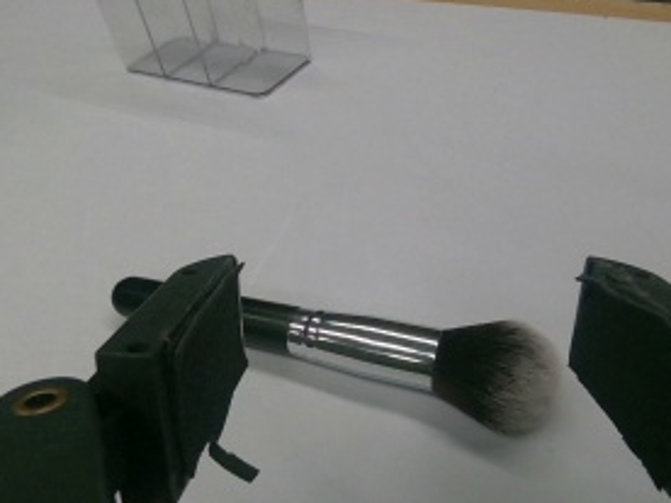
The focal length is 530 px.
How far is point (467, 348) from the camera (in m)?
0.156
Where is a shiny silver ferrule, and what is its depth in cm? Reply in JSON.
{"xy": [380, 348], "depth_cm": 16.5}
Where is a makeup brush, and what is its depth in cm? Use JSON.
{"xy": [487, 365], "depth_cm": 15.1}
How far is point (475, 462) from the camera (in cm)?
15.5
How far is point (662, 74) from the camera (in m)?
0.301
